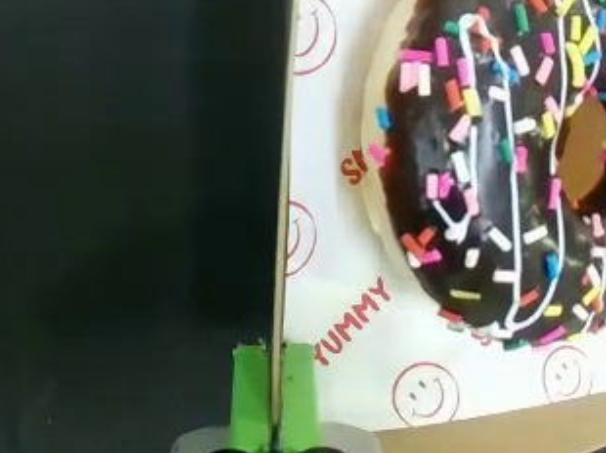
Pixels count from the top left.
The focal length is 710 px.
please estimate depth for point (413, 420) 16.1 centimetres
Give me the range from the camera to the tray at (110, 81). 17.2 centimetres
how far away is the tray at (110, 81) from point (335, 166) 6.7 centimetres
